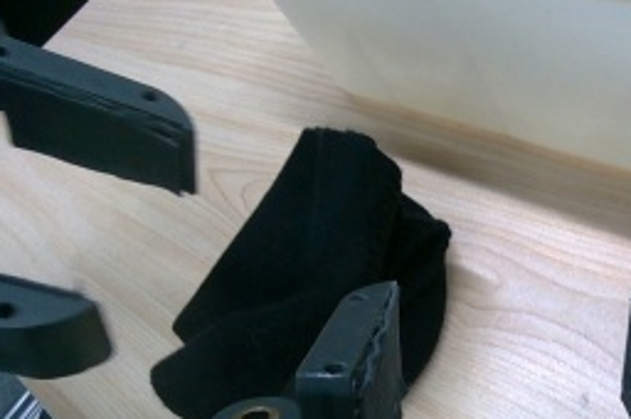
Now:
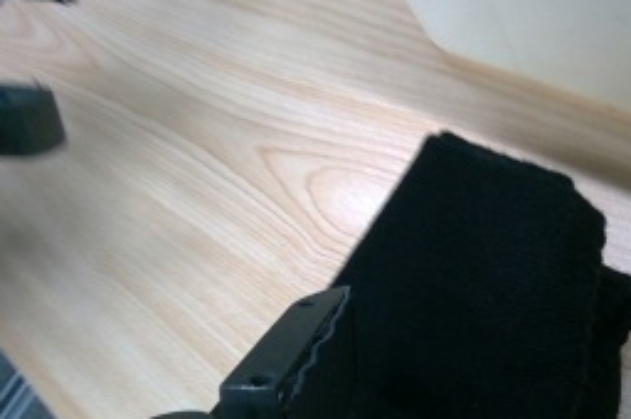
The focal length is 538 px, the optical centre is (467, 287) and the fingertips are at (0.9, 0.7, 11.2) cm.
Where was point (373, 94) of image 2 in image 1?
[296, 127]
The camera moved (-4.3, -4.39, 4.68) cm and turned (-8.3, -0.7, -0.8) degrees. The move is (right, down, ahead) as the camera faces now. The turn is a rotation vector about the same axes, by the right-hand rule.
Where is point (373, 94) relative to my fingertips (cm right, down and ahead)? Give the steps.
In image 1: (296, 127)
Lens distortion: small
Without the rotation = (296, 127) rotated by (8.3, 0.7, 0.8) degrees = (297, 36)
Shift in x = 297 - 373 = -76 px
Pixels from centre = 297 - 467 = -170 px
Depth = (focal length * move right - pixels from centre * move ahead) / shift = (538 * (-4.3) - (-170) * 4.68) / (-76) = (-2313.4 - (-795.6)) / (-76) = -1517.8 / (-76) = 20.0 cm
Right of the camera = (x - centre x) * depth / focal length = (373 - 467) * 20.0 / 538 = -3.5 cm
Down from the camera = (y - centre y) * depth / focal length = (94 - 287) * 20.0 / 538 = -7.2 cm
Offset = (right, down, depth) - fingertips = (-3.5, -7.2, 20.0) - (0.9, 0.7, 11.2) = (-4.4, -7.9, 8.8) cm
Between the fingers? no
